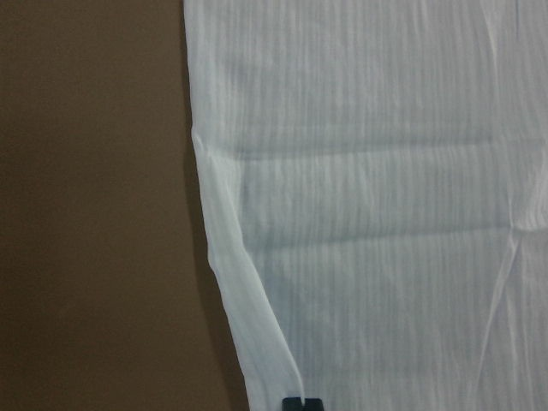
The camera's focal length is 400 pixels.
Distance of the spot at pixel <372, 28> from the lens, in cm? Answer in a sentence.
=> From the lens, the spot at pixel <372, 28> is about 20.0 cm away.
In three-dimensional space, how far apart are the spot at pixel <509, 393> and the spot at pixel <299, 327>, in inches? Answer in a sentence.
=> The real-world distance between the spot at pixel <509, 393> and the spot at pixel <299, 327> is approximately 4.0 in.
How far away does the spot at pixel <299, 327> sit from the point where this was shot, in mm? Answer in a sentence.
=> The camera is separated from the spot at pixel <299, 327> by 177 mm.
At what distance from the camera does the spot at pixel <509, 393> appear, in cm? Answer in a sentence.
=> The distance from the camera to the spot at pixel <509, 393> is 18.2 cm.
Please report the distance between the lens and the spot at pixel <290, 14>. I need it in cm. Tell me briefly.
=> The depth of the spot at pixel <290, 14> is 19.7 cm.
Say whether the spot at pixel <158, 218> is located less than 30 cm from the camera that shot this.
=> Yes
